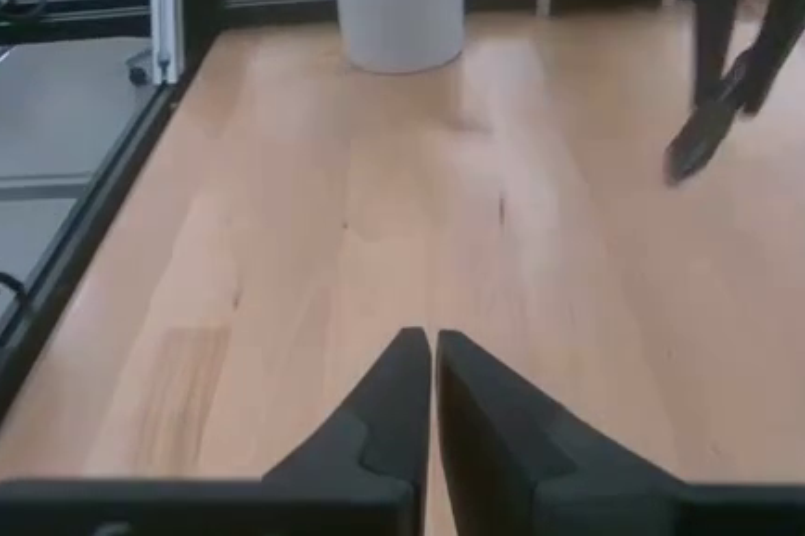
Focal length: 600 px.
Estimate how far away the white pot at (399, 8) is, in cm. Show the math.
True span: about 9.8 cm
Edge pixels: (337, 14), (463, 1)
Span in pixels = sqrt((463 - 337)^2 + (14 - 1)^2) = 127 px
Depth = focal length * true span / span in pixels = 600 * 9.8 / 127 = 46.3 cm
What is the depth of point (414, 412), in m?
0.07
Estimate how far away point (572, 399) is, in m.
0.25
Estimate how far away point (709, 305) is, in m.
0.28
